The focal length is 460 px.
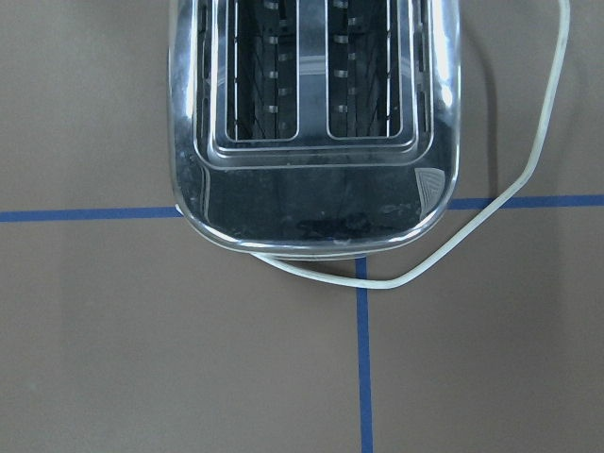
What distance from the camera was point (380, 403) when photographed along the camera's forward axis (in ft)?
1.303

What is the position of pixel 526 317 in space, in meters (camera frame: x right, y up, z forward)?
(0.161, -0.079, 0.401)

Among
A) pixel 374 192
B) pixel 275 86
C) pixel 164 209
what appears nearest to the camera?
pixel 374 192

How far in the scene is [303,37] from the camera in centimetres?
24.4

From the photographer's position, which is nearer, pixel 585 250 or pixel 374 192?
pixel 374 192

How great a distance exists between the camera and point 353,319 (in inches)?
15.99

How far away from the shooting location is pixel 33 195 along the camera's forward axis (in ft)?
1.409

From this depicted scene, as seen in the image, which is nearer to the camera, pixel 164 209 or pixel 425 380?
pixel 425 380

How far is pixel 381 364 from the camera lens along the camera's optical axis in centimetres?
40.1

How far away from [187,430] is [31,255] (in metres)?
0.215

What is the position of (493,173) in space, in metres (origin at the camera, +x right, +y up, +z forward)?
(0.137, 0.048, 0.416)

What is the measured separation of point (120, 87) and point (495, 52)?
357mm

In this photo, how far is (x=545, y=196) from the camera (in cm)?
41.3

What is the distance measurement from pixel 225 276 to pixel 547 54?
361 millimetres

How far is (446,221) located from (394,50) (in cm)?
19.4

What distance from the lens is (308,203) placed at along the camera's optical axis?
9.12 inches

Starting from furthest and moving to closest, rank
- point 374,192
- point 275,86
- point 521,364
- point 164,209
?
point 164,209, point 521,364, point 275,86, point 374,192

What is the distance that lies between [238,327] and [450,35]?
29.3cm

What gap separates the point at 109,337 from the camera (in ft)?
1.348

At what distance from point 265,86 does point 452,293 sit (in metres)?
0.233

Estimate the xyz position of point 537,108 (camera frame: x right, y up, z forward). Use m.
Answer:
(0.180, 0.109, 0.422)

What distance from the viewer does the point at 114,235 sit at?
42.2cm

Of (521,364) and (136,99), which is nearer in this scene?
(521,364)
